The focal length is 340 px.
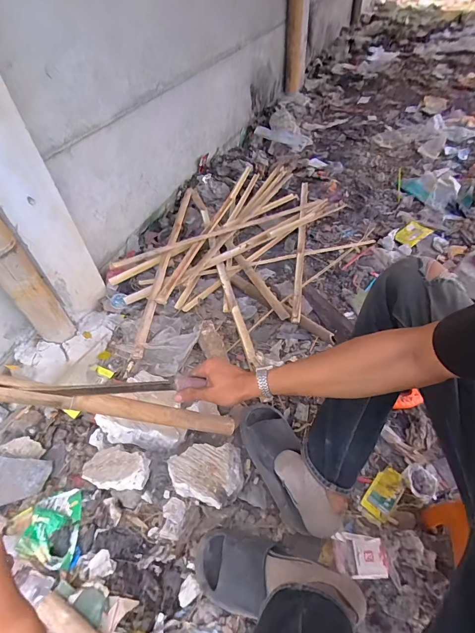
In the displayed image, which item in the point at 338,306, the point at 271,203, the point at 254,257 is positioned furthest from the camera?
the point at 271,203

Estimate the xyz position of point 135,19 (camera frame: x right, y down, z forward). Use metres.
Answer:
(-0.319, -0.931, 1.052)

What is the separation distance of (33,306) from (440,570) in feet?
3.59

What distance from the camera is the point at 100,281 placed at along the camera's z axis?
113.1 cm

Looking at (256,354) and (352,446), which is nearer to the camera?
(352,446)

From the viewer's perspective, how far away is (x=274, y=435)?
74.2cm

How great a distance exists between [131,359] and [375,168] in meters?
1.49

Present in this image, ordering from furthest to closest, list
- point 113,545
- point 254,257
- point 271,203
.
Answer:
point 271,203, point 254,257, point 113,545

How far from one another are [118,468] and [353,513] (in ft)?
1.70

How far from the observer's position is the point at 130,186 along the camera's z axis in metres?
1.28

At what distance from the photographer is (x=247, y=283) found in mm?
1154

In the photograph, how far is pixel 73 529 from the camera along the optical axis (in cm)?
73.6

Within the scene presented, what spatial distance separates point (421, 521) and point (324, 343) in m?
0.46

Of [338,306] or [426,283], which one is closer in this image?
[426,283]

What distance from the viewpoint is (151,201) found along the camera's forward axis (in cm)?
139.6

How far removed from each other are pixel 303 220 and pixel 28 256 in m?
0.93

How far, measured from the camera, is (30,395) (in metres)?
0.53

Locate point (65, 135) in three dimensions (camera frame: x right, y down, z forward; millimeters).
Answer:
(-494, -518, 963)

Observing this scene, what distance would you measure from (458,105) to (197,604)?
2.68 meters

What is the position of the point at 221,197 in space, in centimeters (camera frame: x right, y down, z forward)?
(-7.5, -55.5, 156.9)

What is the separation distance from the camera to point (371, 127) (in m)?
2.01

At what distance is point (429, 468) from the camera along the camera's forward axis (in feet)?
2.46

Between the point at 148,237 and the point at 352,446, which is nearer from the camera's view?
the point at 352,446
